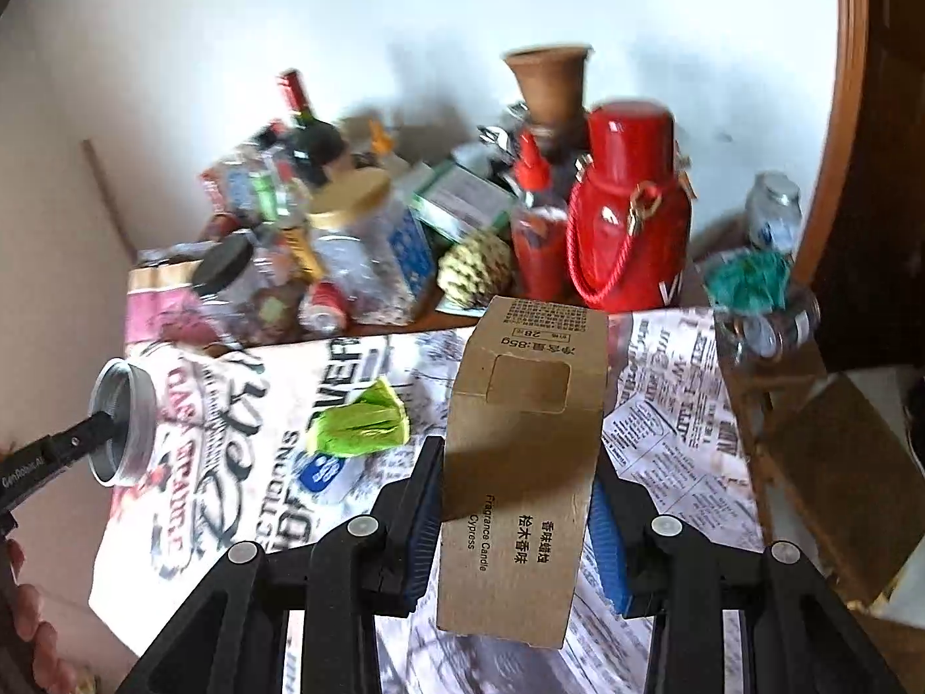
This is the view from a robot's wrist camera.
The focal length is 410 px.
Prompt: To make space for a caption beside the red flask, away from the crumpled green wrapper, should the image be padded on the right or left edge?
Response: Right.

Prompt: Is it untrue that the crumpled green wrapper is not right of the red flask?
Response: No.

